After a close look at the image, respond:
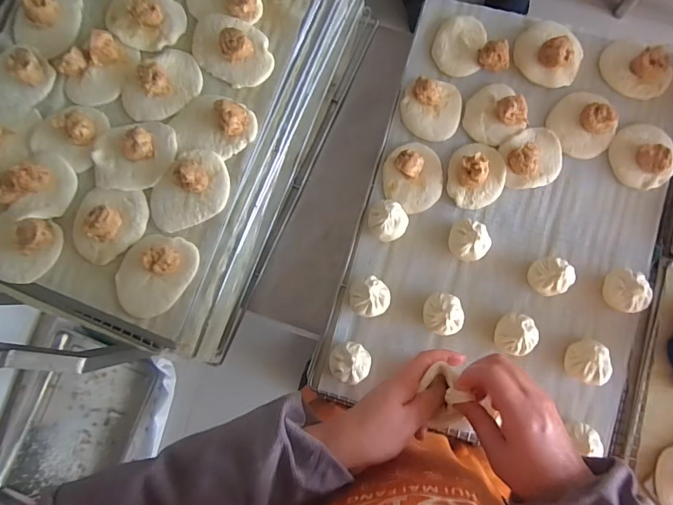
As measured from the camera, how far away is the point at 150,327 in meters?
0.533

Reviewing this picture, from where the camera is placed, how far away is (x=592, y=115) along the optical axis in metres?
0.539

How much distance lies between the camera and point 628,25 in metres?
1.336

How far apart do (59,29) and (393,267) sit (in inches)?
21.33

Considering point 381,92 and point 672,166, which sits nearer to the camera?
point 672,166

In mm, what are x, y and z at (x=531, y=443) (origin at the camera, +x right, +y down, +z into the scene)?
(153, 149, 316)

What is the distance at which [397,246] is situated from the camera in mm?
583

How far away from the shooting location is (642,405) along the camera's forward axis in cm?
51.5

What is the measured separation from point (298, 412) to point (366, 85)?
1.698 feet

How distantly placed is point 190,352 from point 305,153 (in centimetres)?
32.8

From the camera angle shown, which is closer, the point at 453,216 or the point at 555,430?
the point at 555,430

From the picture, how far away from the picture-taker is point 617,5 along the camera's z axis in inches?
54.36

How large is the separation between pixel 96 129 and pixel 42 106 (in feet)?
0.268

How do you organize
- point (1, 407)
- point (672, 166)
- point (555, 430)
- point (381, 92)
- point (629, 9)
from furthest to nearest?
point (1, 407)
point (629, 9)
point (381, 92)
point (672, 166)
point (555, 430)

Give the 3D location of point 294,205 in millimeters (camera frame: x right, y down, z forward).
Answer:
(-63, -74, 657)

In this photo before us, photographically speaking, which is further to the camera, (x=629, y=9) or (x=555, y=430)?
(x=629, y=9)

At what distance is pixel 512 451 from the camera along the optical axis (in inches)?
12.88

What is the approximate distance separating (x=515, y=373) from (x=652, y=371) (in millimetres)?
312

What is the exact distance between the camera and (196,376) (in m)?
1.499

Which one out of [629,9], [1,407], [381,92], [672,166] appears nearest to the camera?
[672,166]

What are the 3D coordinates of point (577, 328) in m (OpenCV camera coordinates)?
(0.327, 0.102, 0.541)

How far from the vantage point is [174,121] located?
21.76 inches

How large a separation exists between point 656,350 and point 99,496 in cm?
62.5
